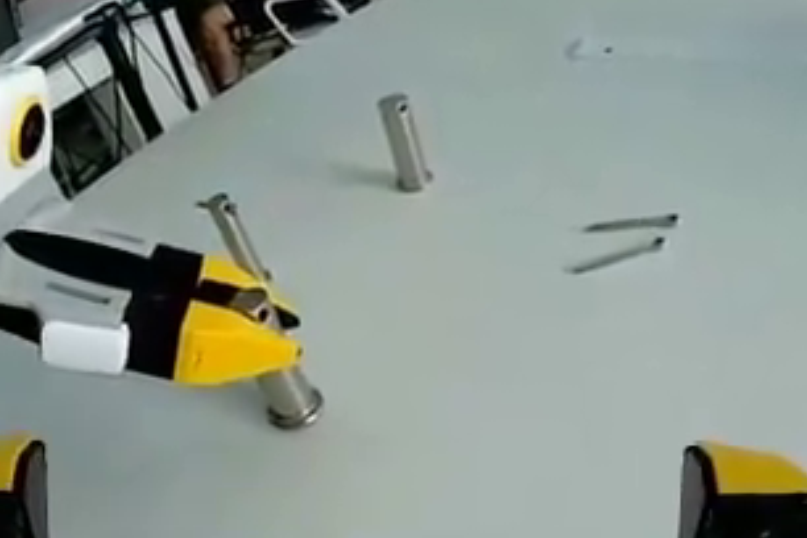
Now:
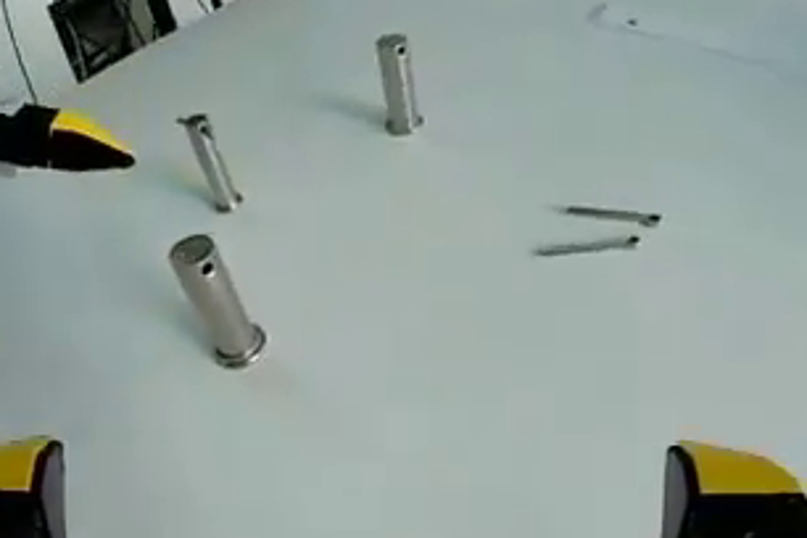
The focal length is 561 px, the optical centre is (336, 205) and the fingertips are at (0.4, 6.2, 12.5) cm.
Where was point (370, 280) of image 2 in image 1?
[412, 328]
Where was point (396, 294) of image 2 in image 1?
[440, 335]
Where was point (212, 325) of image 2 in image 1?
[265, 391]
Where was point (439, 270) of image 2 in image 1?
[476, 306]
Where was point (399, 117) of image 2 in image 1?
[409, 175]
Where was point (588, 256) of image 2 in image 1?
[615, 267]
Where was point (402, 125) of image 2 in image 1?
[413, 182]
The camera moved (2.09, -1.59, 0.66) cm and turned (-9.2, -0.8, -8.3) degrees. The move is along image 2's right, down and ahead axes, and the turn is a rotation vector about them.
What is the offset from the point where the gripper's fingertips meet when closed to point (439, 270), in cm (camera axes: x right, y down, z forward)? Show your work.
In image 1: (476, 306)
Lens distortion: too large to triangulate
Estimated depth ~ 26.7 cm
Right of the camera = (x - centre x) * depth / focal length = (439 - 336) * 26.7 / 561 = 4.9 cm
Down from the camera = (y - centre y) * depth / focal length = (270 - 205) * 26.7 / 561 = 3.1 cm
From the fingertips = (right, down, depth) - fingertips = (4.9, 3.1, 26.7) - (0.4, 6.2, 12.5) = (4.5, -3.1, 14.2) cm
Between the fingers? no
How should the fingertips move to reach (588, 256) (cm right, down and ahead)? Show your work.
In image 1: (615, 267)
Lens distortion: too large to triangulate
Estimated depth ~ 25.3 cm
Right of the camera ~ 12.2 cm
Down from the camera ~ 2.5 cm
From the fingertips = (right, down, depth) - fingertips = (12.2, 2.5, 25.3) - (0.4, 6.2, 12.5) = (11.8, -3.7, 12.8) cm
Between the fingers? no
